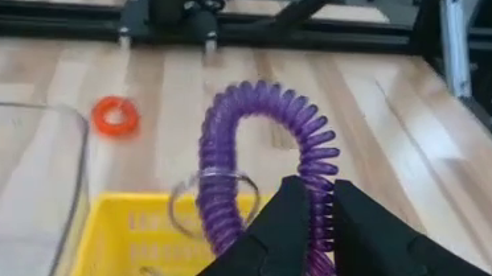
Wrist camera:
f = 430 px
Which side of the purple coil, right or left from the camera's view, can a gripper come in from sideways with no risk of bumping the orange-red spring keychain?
Right
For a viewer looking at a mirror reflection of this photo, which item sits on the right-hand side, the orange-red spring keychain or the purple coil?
The orange-red spring keychain
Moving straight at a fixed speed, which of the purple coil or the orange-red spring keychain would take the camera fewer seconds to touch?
The purple coil
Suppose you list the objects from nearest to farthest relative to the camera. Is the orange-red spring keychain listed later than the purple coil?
Yes
